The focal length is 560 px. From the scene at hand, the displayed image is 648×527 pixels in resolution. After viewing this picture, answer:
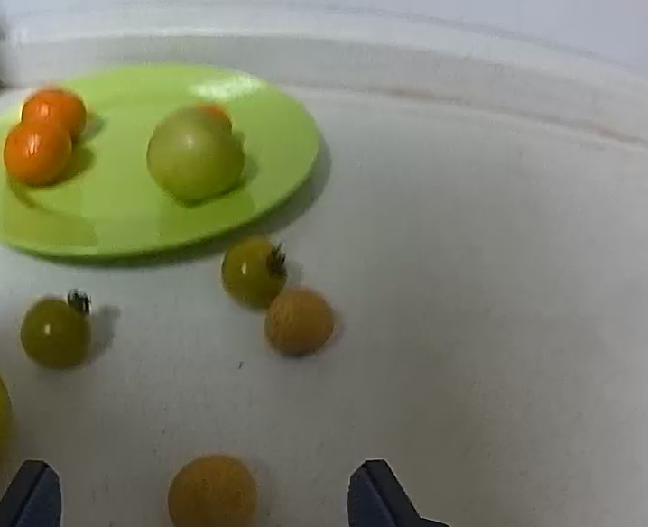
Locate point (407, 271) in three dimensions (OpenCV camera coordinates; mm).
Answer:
(42, 3, 276)

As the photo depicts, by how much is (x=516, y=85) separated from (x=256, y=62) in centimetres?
21.1

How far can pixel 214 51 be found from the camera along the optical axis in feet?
1.347

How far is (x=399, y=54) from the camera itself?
1.357 ft

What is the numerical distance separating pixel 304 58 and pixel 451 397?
0.972ft

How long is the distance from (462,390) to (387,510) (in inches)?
5.31

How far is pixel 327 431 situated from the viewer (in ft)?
0.660

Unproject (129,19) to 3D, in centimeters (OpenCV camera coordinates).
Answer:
(-14.6, -20.1, 39.9)

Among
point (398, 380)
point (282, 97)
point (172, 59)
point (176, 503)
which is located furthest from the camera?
point (172, 59)

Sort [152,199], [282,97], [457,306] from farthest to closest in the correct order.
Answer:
[282,97], [152,199], [457,306]

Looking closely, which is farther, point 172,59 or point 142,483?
point 172,59

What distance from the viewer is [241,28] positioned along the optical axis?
1.325ft

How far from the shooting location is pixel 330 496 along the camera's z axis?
0.595 ft

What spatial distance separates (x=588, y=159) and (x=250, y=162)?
27.2 centimetres

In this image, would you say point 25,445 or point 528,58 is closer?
point 25,445

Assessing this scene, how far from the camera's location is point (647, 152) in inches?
17.31

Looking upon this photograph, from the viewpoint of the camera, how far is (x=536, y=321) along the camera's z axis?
260 mm

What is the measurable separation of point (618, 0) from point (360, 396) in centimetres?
40.1

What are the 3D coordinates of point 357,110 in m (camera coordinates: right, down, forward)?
(0.028, -0.114, 0.406)

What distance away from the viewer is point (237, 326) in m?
0.235

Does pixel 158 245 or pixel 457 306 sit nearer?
pixel 158 245

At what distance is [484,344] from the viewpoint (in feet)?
0.804

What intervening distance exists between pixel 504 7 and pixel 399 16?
87mm
